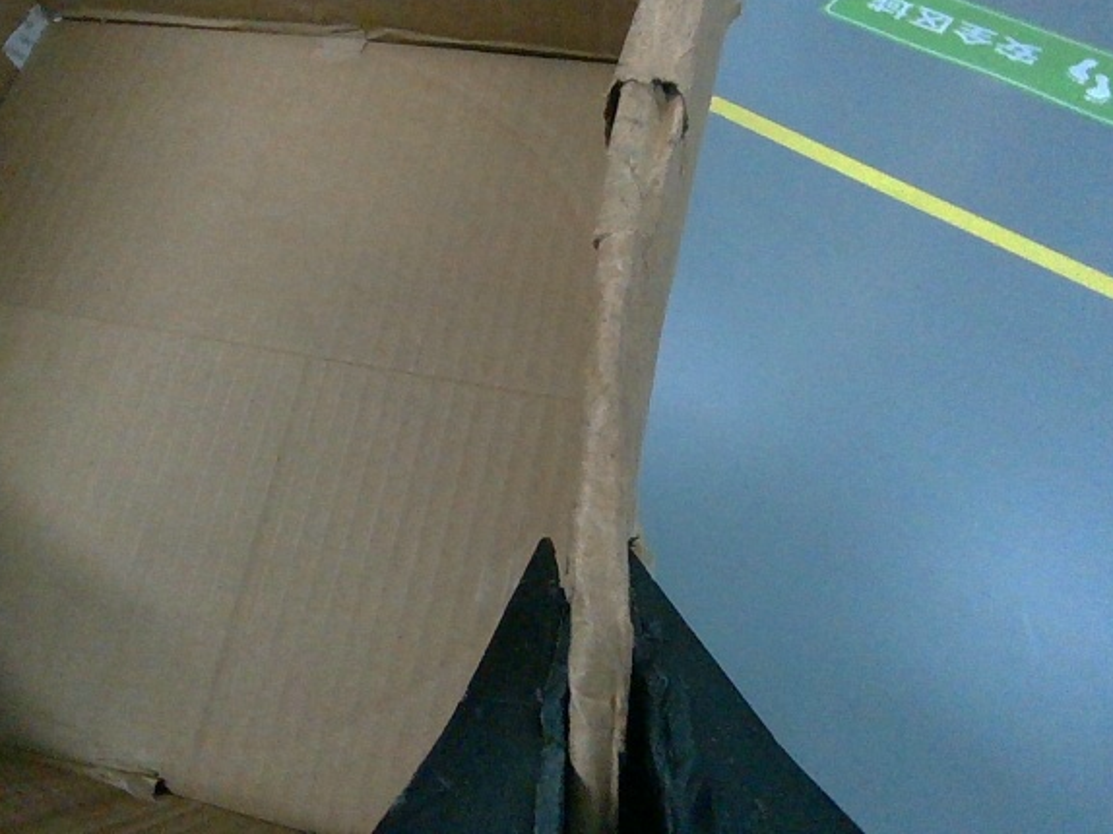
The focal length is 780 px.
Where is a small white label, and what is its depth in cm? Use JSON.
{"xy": [22, 39], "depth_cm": 33.1}
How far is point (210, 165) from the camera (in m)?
0.310
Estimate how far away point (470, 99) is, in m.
0.302
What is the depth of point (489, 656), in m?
0.071
